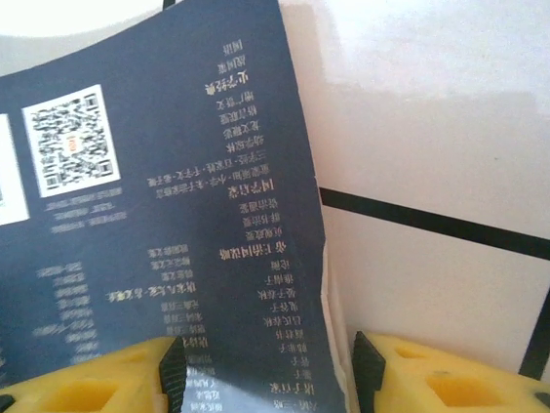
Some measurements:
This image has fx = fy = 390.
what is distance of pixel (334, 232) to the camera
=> About 90 mm.
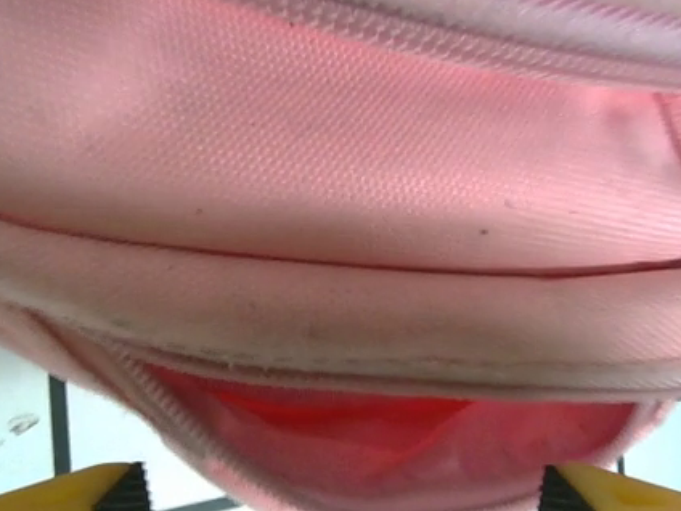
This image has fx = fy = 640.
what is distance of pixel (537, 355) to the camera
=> About 86 mm.
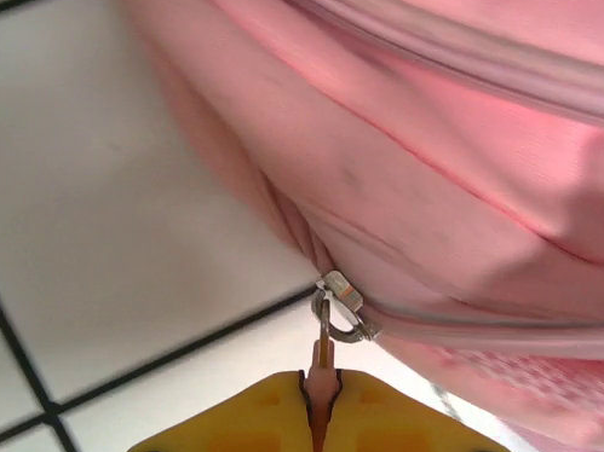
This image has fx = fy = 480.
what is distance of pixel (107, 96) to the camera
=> About 124 mm.
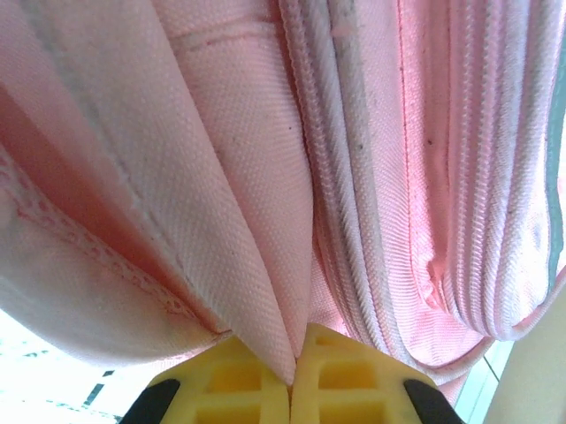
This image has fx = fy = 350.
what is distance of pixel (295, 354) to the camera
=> About 73 mm.
